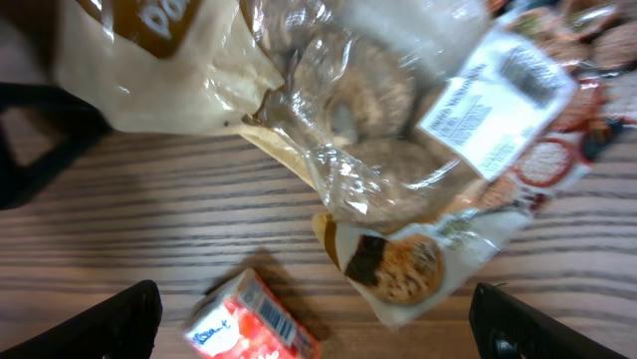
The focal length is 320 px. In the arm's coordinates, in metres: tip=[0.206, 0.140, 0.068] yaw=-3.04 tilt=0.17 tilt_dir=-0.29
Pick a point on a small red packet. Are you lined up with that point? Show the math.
Small red packet: at (242, 327)
Spot straight below the gripper: (335, 210)
Error right in the picture ≈ -0.049 m
Error up in the picture ≈ -0.073 m
Picture right, in the arm's axes = (cos(yaw), sin(yaw)) = (cos(-3.04), sin(-3.04)) = (-0.995, -0.101)
Picture up, in the arm's axes = (-sin(yaw), cos(yaw)) = (0.101, -0.995)
Move = error right × picture right + error up × picture up = -0.049 × (-0.995, -0.101) + (-0.073) × (0.101, -0.995) = (0.041, 0.078) m
Goal = tip + move = (0.206, 0.140) + (0.041, 0.078) = (0.247, 0.218) m
Distance to move = √(0.041² + 0.078²) = 0.088 m
Lined up (within 0.02 m)? 0.088 ≥ 0.02, so no
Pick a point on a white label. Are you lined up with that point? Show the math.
White label: at (510, 91)
Spot straight below the gripper: (335, 210)
Error right in the picture ≈ 0.065 m
Error up in the picture ≈ 0.055 m
Picture right, in the arm's axes = (cos(yaw), sin(yaw)) = (cos(-3.04), sin(-3.04)) = (-0.995, -0.101)
Picture up, in the arm's axes = (-sin(yaw), cos(yaw)) = (0.101, -0.995)
Move = error right × picture right + error up × picture up = 0.065 × (-0.995, -0.101) + 0.055 × (0.101, -0.995) = (-0.059, -0.061) m
Goal = tip + move = (0.206, 0.140) + (-0.059, -0.061) = (0.147, 0.079) m
Distance to move = √((-0.059)² + (-0.061)²) = 0.085 m
Lined up (within 0.02 m)? 0.085 ≥ 0.02, so no
